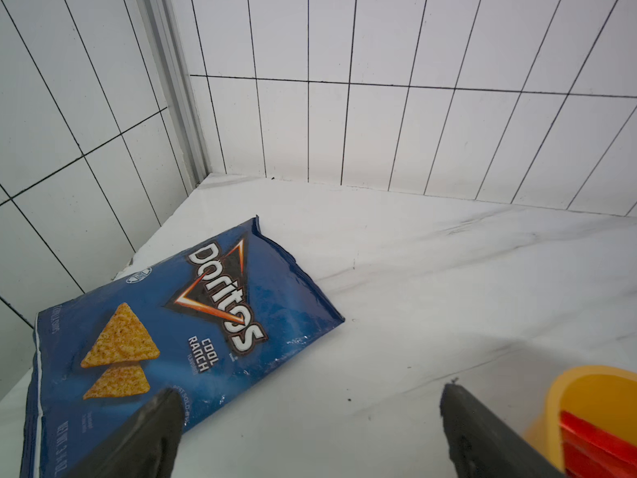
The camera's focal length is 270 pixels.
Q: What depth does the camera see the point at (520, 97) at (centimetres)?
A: Looks like 34.8 centimetres.
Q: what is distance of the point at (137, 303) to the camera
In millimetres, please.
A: It's roughly 226 millimetres from the lens.
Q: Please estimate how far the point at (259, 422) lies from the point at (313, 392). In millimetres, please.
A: 42 millimetres
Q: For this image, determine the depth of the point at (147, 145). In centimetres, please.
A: 36.4 centimetres, roughly.
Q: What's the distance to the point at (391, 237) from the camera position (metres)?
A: Approximately 0.338 metres.
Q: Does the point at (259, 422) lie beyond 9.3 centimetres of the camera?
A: yes
